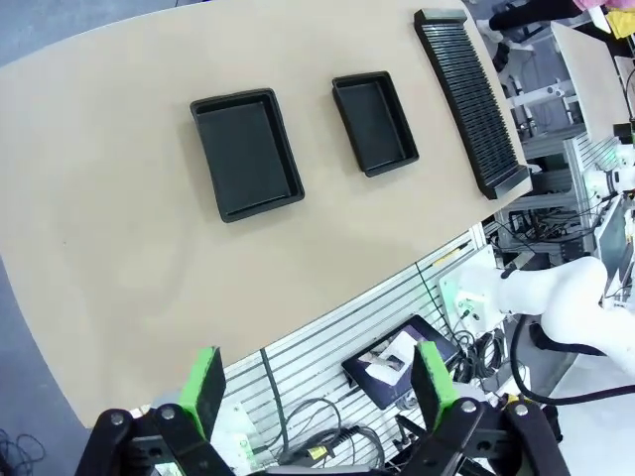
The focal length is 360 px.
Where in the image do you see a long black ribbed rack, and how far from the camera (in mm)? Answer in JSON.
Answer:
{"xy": [468, 99], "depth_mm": 760}

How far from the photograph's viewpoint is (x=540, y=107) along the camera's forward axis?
102.62 inches

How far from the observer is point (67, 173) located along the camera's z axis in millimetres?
427

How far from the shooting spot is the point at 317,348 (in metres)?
0.759

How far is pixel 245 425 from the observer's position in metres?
0.671

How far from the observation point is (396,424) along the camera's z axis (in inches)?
33.99

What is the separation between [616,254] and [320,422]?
6.440 ft

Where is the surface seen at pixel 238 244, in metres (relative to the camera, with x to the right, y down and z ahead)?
(-0.123, 0.003, 0.546)

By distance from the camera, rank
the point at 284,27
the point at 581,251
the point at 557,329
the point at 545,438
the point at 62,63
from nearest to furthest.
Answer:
the point at 545,438
the point at 62,63
the point at 284,27
the point at 557,329
the point at 581,251

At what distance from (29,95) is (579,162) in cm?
205.7

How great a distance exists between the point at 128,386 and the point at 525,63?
137.78 inches

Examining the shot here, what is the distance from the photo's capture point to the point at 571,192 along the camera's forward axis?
59.30 inches

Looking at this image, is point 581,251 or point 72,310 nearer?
point 72,310

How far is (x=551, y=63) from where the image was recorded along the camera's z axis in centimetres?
280.1

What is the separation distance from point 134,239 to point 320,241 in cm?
30.4

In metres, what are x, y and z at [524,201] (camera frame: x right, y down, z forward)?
(1.178, -0.232, 1.792)

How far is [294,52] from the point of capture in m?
0.584

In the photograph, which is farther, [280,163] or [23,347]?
[23,347]
